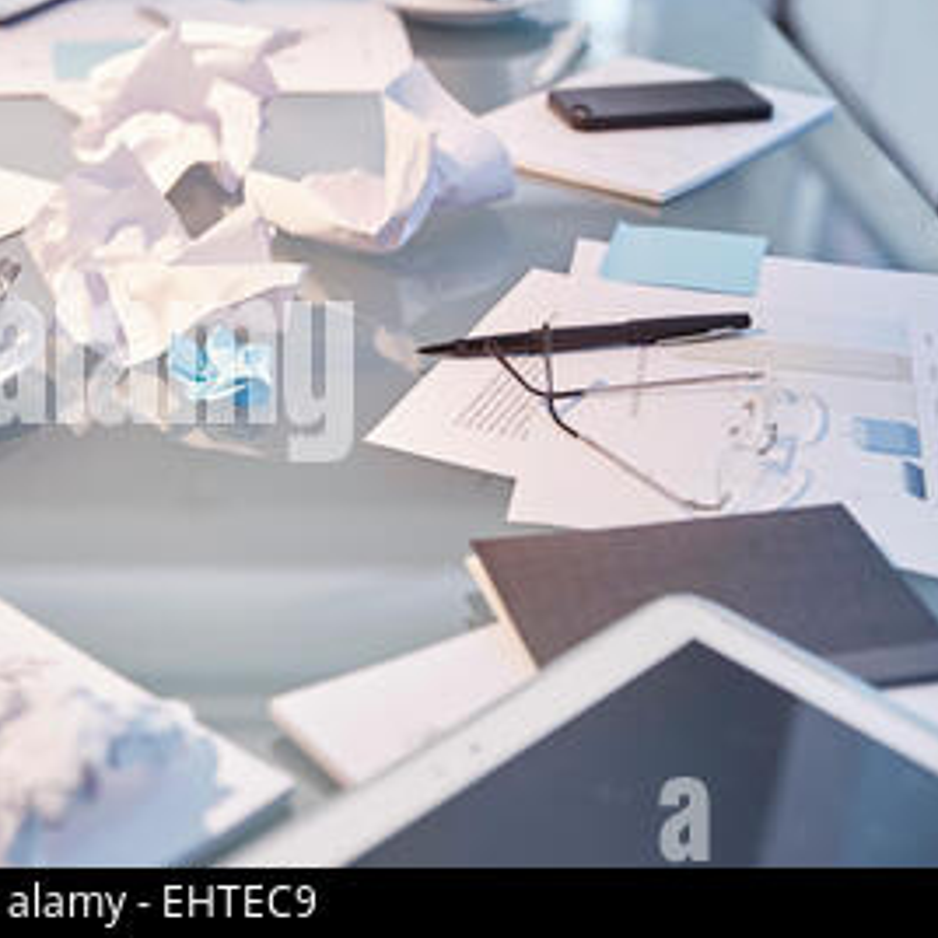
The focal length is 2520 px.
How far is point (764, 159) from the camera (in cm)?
136.4
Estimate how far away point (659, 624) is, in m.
0.934
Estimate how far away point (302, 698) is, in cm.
95.1
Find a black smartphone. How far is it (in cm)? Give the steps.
Location: (659, 103)
Endpoints: (551, 106), (768, 103)
Span in the image = sqrt((768 - 551)**2 + (106 - 103)**2) = 217 px
Real span ~ 12.2 cm
Distance = focal length * real span / span in the image = 2520 * 12.2 / 217 = 141.7 cm
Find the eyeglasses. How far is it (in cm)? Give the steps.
Location: (743, 435)
Endpoints: (495, 358), (806, 470)
Span in the image = sqrt((806 - 495)**2 + (470 - 358)**2) = 331 px
Real span ~ 14.2 cm
Distance = focal length * real span / span in the image = 2520 * 14.2 / 331 = 108.1 cm
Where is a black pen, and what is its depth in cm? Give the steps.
Location: (589, 337)
Endpoints: (418, 351), (747, 320)
Span in the image = sqrt((747 - 418)**2 + (351 - 320)**2) = 330 px
Real span ~ 15.3 cm
Distance = focal length * real span / span in the image = 2520 * 15.3 / 330 = 116.8 cm
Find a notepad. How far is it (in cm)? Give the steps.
Location: (645, 148)
Endpoints: (505, 145), (834, 106)
Span in the image = sqrt((834 - 505)**2 + (145 - 106)**2) = 331 px
Real span ~ 18.0 cm
Distance = focal length * real span / span in the image = 2520 * 18.0 / 331 = 137.0 cm
